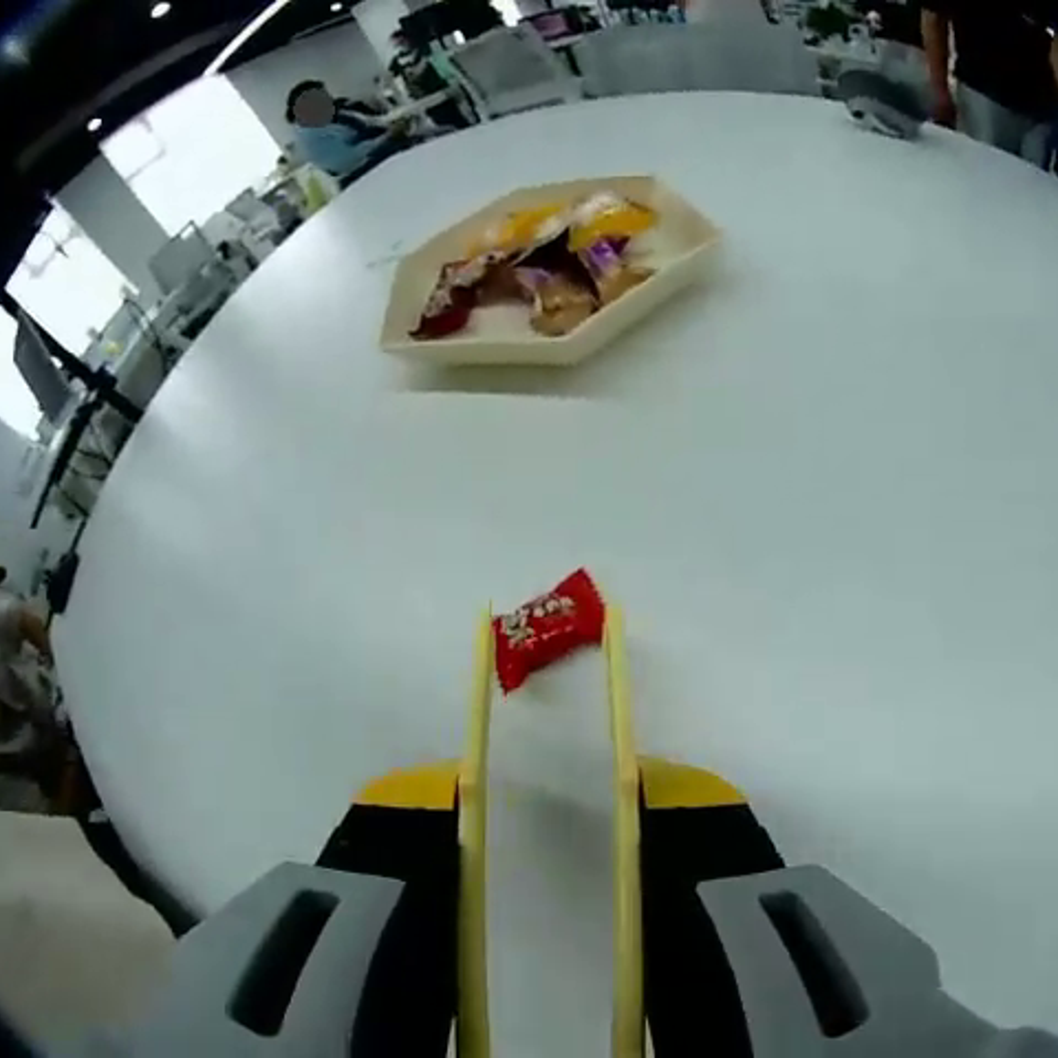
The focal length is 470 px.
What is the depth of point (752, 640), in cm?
13.9
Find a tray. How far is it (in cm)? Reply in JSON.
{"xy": [547, 265], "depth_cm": 22.7}
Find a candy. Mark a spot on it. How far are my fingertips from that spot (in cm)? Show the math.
Where the fingertips would meet: pixel (589, 734), depth: about 12.8 cm
Candy: pixel (547, 627), depth: about 15.3 cm
Forward = object depth - fingertip depth = 15.3 - 12.8 = 2.5 cm
Right of the fingertips: about -1.2 cm
Down from the fingertips: about -2.8 cm
Distance = sqrt(forward^2 + right^2 + down^2) = sqrt(2.5^2 + (-1.2)^2 + (-2.8)^2) = 3.9 cm
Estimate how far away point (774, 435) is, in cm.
16.9
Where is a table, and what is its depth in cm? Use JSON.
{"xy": [898, 444], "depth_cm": 14.9}
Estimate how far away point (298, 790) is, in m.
0.163
